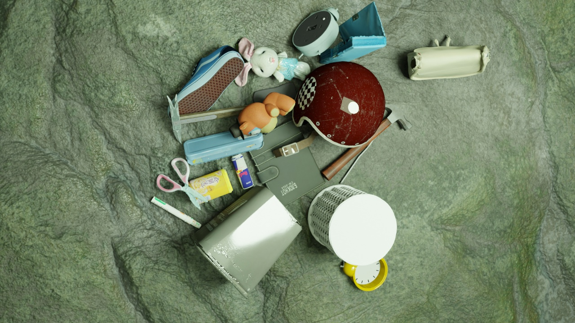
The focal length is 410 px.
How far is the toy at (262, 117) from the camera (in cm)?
104.4
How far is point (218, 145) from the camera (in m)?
1.063
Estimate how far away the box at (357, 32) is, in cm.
105.5
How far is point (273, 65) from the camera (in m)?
1.028
